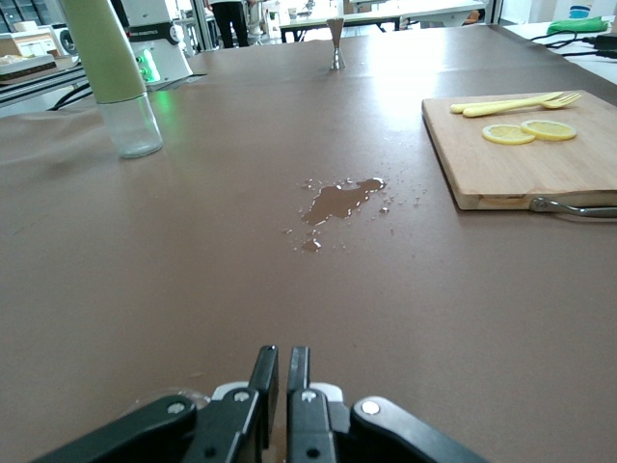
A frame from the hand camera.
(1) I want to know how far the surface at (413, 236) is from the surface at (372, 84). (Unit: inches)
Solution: about 22.9 inches
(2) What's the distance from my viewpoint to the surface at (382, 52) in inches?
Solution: about 44.5 inches
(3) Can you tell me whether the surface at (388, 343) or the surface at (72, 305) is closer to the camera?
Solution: the surface at (388, 343)
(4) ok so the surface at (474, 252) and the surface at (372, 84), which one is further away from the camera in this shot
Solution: the surface at (372, 84)
